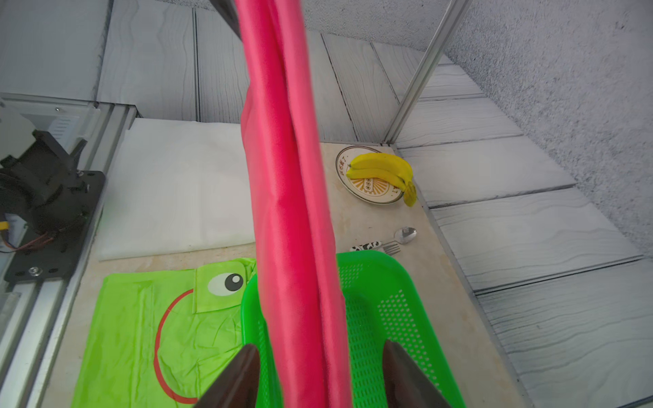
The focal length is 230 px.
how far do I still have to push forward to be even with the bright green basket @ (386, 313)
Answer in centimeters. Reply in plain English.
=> In the gripper's forward direction, the gap from the tips to the bright green basket @ (386, 313) measures 21.6 cm.
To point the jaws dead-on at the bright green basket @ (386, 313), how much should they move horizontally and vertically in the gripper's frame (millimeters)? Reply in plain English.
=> The sideways and vertical offset from the gripper's axis to the bright green basket @ (386, 313) is 106 mm to the right and 221 mm down.
